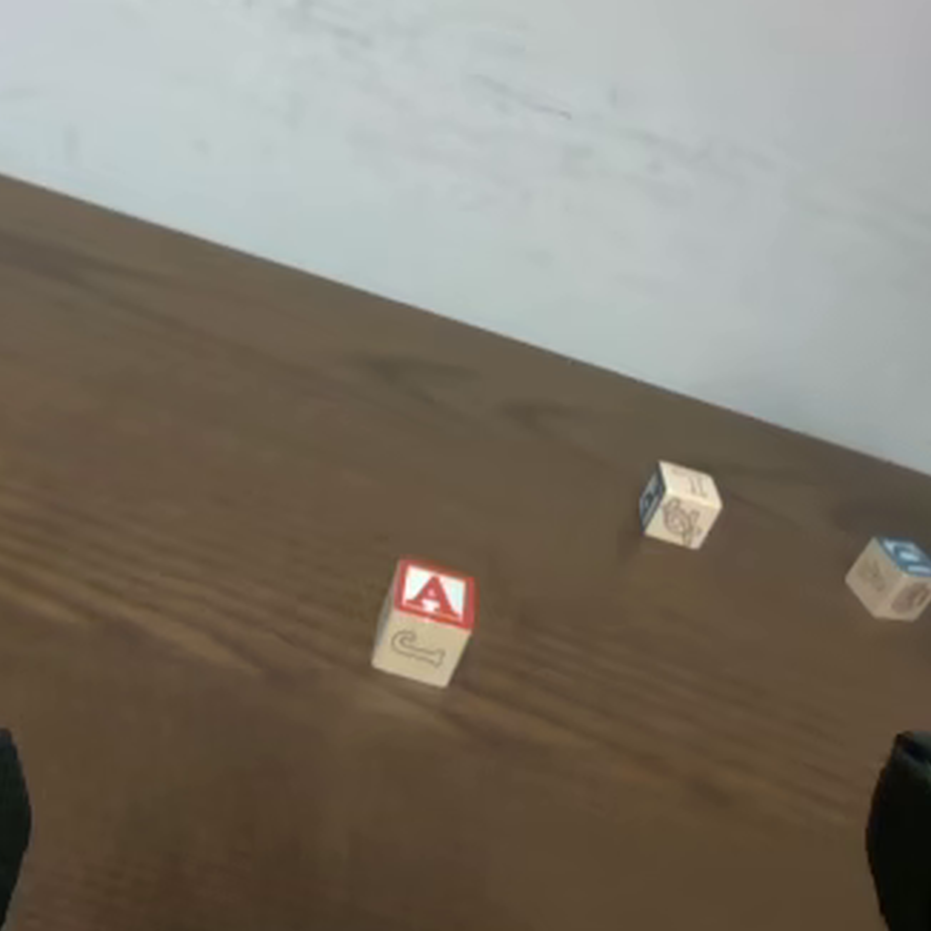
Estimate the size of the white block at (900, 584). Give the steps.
True size ≈ 4.1 cm
Endpoints: (866, 551), (925, 609)
Size in the image = √((925 − 866)² + (609 − 551)²) = 83 px
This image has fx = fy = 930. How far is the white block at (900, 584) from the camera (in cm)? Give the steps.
Distance from the camera = focal length × true size ÷ size in the image = 930 × 4.1 ÷ 83 = 45.9 cm
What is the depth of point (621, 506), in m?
0.488
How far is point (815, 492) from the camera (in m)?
0.573
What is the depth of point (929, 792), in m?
0.085
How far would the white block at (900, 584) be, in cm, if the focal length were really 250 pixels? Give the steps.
Distance from the camera = focal length × true size ÷ size in the image = 250 × 4.1 ÷ 83 = 12.3 cm
